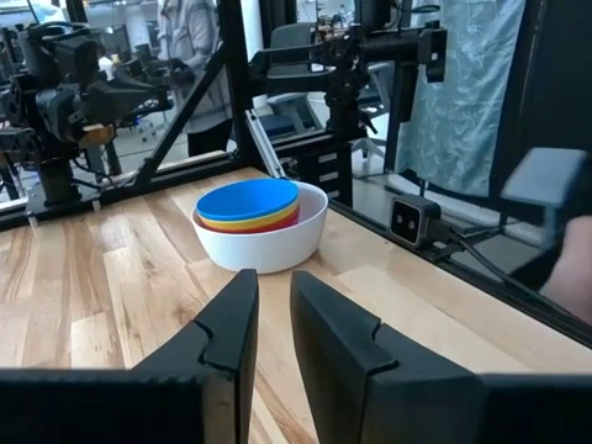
Give the straight-line distance between the small round blue plastic bowl seen at (247,199) and the tool tip. Use inches.
=> about 16.3 inches
What distance is the white bowl seen at (267,252) from the camera at? Use inches.
=> about 16.4 inches
